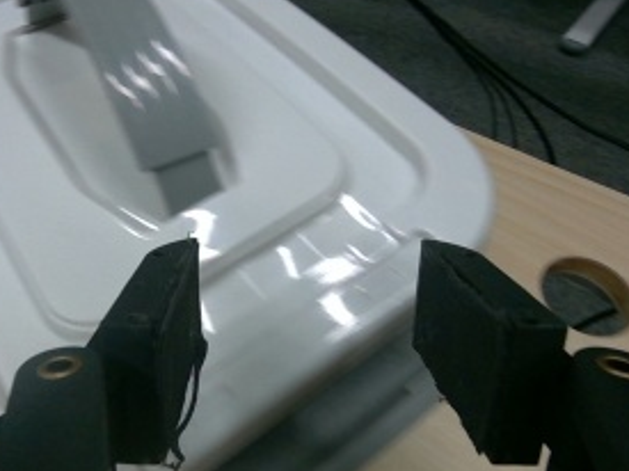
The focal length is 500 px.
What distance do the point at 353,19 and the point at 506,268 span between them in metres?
1.414

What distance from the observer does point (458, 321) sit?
0.084 metres

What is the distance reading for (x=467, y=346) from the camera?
0.081m

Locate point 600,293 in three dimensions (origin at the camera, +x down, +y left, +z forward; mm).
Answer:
(34, -163, 301)

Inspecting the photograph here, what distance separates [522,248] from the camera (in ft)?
0.995

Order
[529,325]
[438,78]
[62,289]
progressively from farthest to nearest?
[438,78], [62,289], [529,325]

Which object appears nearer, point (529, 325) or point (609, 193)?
point (529, 325)

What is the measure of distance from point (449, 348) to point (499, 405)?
0.015m

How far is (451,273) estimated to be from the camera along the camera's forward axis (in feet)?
0.287

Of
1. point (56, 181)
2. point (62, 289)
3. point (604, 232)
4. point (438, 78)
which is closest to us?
point (62, 289)

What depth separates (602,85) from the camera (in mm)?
1397

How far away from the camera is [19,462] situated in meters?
0.046

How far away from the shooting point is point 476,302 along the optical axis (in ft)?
0.258

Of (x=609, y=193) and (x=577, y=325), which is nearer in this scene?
(x=577, y=325)

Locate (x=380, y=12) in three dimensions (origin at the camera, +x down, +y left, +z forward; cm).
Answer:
(-68.4, -19.9, 156.0)

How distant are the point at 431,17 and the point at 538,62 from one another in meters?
0.337

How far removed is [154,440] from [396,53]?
4.928 ft

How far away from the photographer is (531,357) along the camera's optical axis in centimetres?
7.1

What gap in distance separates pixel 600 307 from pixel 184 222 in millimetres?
242

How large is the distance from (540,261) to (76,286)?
0.821 ft

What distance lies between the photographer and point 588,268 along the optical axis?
0.994 ft

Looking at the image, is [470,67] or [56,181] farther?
[470,67]

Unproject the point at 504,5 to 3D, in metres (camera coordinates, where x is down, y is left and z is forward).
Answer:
(-0.709, -0.580, 1.602)
